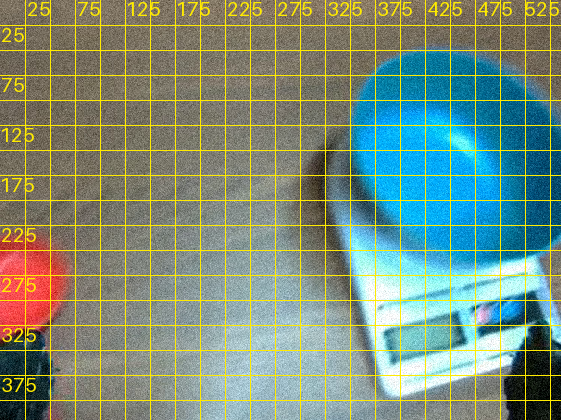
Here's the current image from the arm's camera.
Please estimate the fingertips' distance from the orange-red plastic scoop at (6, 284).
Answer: 29.1 cm
